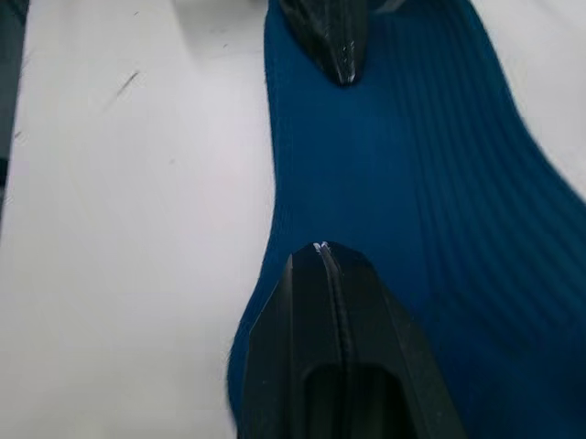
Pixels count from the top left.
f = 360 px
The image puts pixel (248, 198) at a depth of 11.7 cm.
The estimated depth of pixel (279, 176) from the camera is 11.6 cm.
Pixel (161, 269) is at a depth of 10.7 cm.
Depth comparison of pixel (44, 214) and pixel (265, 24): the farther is pixel (265, 24).
